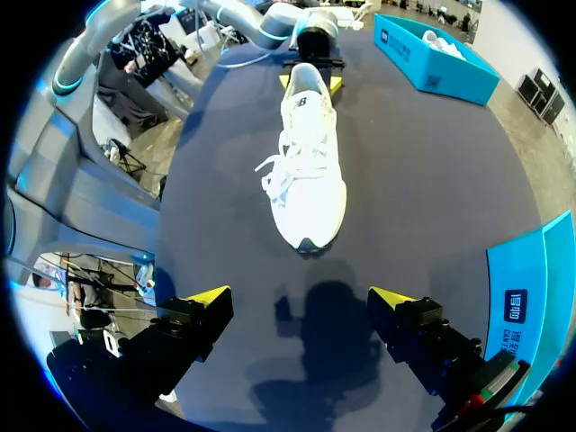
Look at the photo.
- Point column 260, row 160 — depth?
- Approximately 32.6 centimeters.
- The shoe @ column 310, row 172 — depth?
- Approximately 22.0 centimeters.
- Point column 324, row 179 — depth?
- Approximately 22.0 centimeters.
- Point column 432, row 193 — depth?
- Approximately 26.0 centimeters.
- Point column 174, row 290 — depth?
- Approximately 28.1 centimeters.
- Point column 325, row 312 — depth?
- Approximately 23.9 centimeters.
